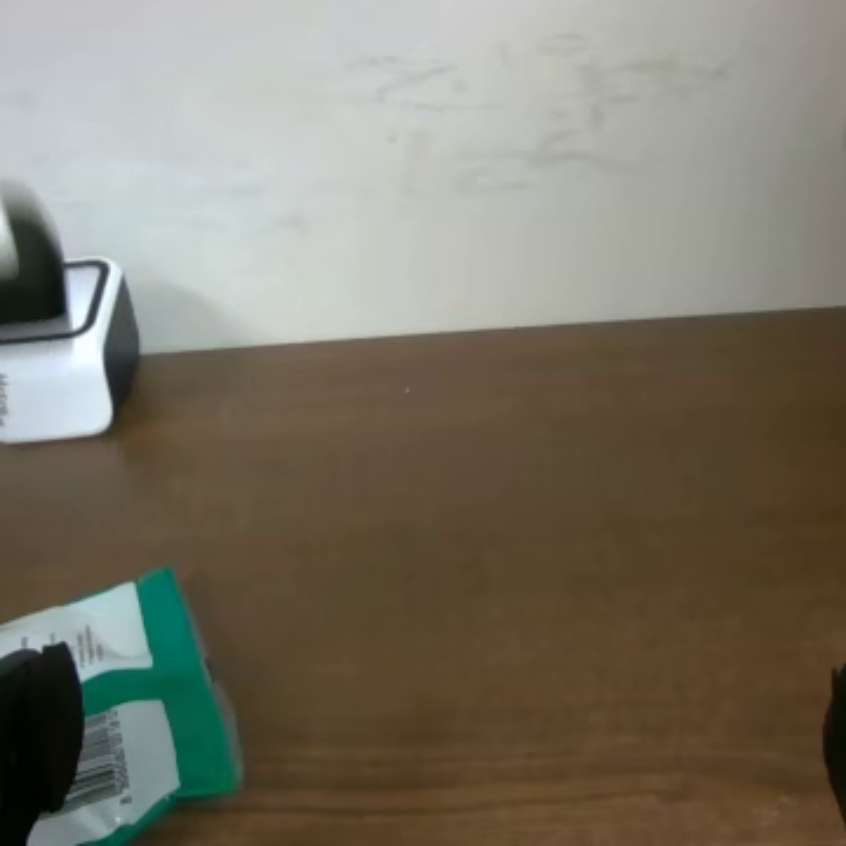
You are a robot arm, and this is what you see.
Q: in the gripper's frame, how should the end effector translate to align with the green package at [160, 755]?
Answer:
It needs 3.9 in to the left and 6.0 in down.
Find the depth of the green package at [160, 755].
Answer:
The camera is 10.7 in from the green package at [160, 755].
